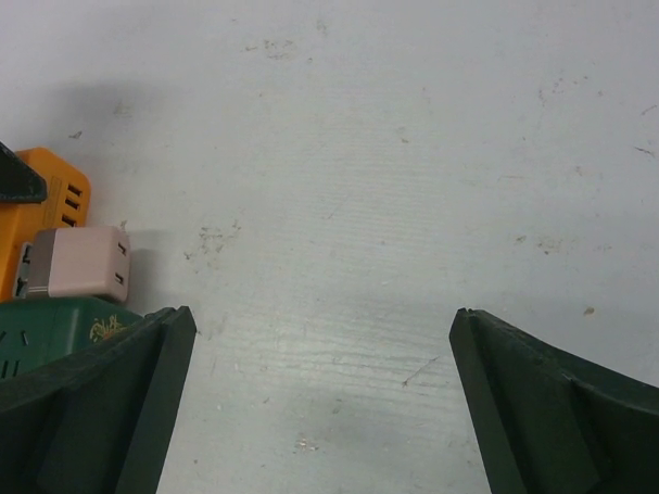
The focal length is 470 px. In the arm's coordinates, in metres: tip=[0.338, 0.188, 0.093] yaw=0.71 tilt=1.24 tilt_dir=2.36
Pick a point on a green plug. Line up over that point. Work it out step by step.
Green plug: at (47, 337)
Where the gripper would land: (370, 361)
Offset right in the picture ≈ -0.140 m
Offset up in the picture ≈ 0.007 m
Picture right, in the arm's axes = (cos(yaw), sin(yaw)) = (cos(0.71), sin(0.71)) = (0.758, 0.652)
Picture up, in the arm's axes = (-sin(yaw), cos(yaw)) = (-0.652, 0.758)
Move = offset right · picture right + offset up · picture up = -0.140 · (0.758, 0.652) + 0.007 · (-0.652, 0.758) = (-0.111, -0.086) m
Goal = tip + move = (0.338, 0.188) + (-0.111, -0.086) = (0.227, 0.102) m
Length of the move = √((-0.111)² + (-0.086)²) = 0.140 m
Lined up before moving (within 0.02 m)? 0.140 ≥ 0.02, so no
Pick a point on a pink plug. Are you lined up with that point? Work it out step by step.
Pink plug: at (79, 263)
Where the gripper would land: (370, 361)
Offset right in the picture ≈ -0.148 m
Offset up in the picture ≈ 0.051 m
Picture right, in the arm's axes = (cos(yaw), sin(yaw)) = (cos(0.71), sin(0.71)) = (0.758, 0.652)
Picture up, in the arm's axes = (-sin(yaw), cos(yaw)) = (-0.652, 0.758)
Move = offset right · picture right + offset up · picture up = -0.148 · (0.758, 0.652) + 0.051 · (-0.652, 0.758) = (-0.145, -0.058) m
Goal = tip + move = (0.338, 0.188) + (-0.145, -0.058) = (0.193, 0.130) m
Length of the move = √((-0.145)² + (-0.058)²) = 0.156 m
Lined up (within 0.02 m)? 0.156 ≥ 0.02, so no
